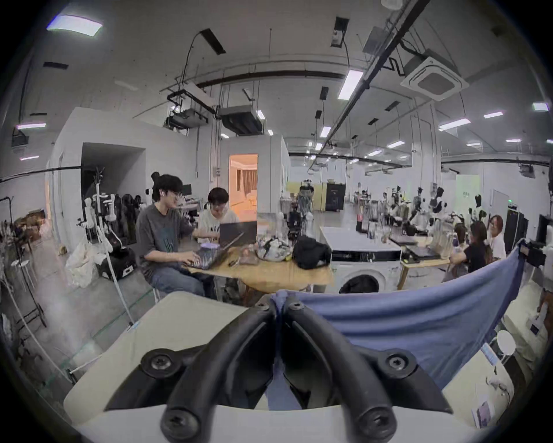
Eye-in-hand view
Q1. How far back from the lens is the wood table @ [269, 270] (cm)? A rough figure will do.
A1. ~100 centimeters

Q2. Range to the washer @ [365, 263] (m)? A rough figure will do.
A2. ~1.04 meters

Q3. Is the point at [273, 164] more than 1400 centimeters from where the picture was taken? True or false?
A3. False

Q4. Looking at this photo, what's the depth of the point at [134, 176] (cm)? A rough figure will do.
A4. ~336 centimeters

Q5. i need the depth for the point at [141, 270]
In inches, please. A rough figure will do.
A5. ~39 inches

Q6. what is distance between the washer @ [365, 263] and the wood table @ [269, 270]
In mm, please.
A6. ~683 millimeters

